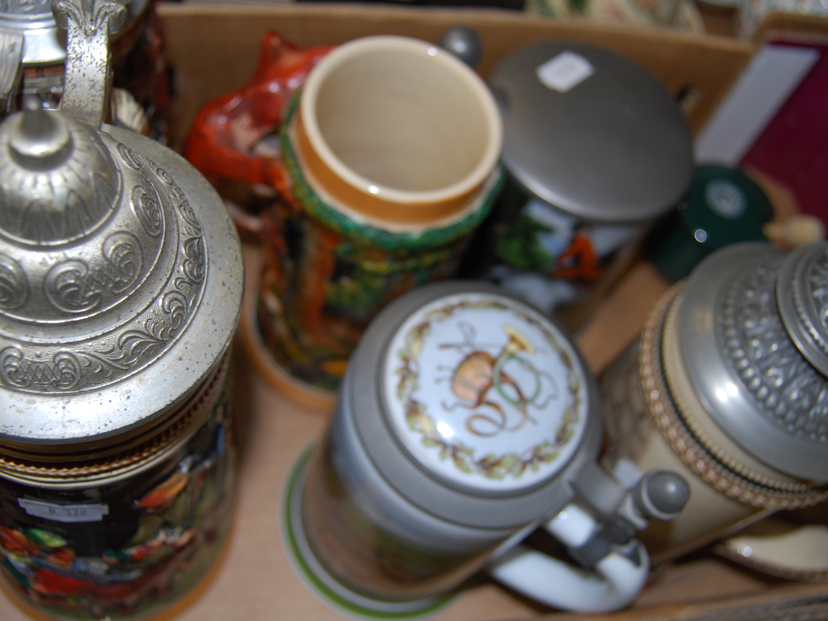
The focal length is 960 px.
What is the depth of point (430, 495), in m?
0.297
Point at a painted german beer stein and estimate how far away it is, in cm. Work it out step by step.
Location: (466, 467)
Edge pixels: (311, 452), (686, 489)
Size in pixels = sqrt((686 - 311)**2 + (489 - 452)**2) = 377 px
Actual size ~ 12.3 cm
Depth = focal length * actual size / size in pixels = 960 * 12.3 / 377 = 31.3 cm
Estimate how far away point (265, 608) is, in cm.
39.8
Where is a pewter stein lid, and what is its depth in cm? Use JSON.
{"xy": [812, 347], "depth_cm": 29.2}
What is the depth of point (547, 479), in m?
0.303
